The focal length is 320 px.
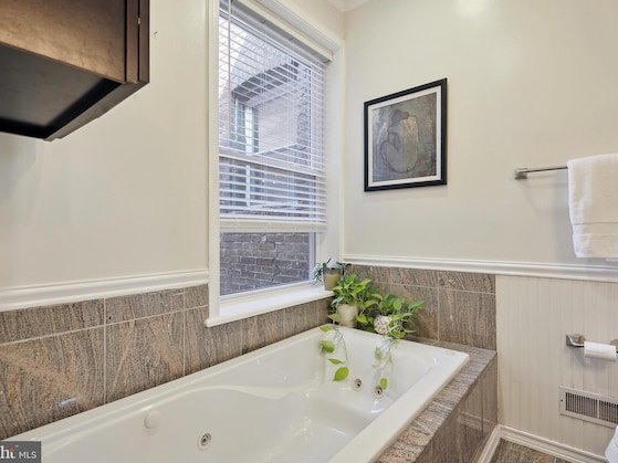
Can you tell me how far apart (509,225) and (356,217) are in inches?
37.2

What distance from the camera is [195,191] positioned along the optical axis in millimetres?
1493

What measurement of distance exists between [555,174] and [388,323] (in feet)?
3.80

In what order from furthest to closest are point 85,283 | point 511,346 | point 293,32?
point 293,32
point 511,346
point 85,283

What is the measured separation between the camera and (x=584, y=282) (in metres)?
1.48

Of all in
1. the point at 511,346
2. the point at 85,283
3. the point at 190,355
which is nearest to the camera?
the point at 85,283

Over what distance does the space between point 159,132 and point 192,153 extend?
161 millimetres

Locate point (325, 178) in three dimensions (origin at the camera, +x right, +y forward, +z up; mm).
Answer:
(126, 2396, 396)

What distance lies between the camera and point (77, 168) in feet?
3.82

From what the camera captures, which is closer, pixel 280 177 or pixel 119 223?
pixel 119 223

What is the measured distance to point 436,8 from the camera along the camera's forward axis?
191 centimetres

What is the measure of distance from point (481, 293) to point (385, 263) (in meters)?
0.59

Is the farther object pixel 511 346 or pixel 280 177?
pixel 280 177

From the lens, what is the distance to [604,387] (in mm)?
1442

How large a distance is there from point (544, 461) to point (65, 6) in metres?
2.38

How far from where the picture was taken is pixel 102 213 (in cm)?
122

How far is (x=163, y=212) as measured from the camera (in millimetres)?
1383

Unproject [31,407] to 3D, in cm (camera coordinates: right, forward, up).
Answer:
(-88, 106, -56)

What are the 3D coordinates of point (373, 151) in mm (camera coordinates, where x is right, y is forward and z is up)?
(438, 2175, 541)

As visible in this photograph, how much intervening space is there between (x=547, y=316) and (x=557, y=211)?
525 mm

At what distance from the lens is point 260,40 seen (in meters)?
1.97

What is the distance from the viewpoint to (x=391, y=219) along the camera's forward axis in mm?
2099
